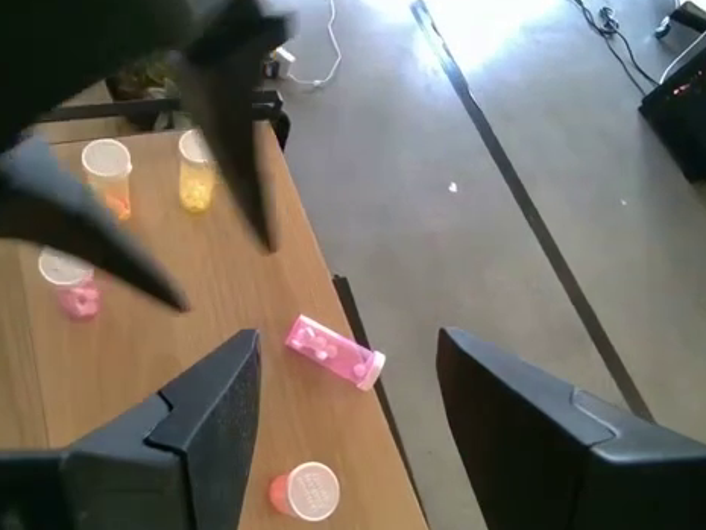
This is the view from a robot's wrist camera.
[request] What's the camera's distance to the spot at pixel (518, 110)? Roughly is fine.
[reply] It's 216 cm away.
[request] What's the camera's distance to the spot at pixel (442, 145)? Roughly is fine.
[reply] It's 190 cm away.
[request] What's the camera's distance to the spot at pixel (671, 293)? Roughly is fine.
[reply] It's 199 cm away.
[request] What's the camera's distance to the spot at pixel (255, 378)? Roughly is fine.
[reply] It's 9 cm away.
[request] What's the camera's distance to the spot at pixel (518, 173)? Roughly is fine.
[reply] It's 198 cm away.
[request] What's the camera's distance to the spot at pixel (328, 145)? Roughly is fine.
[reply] It's 171 cm away.
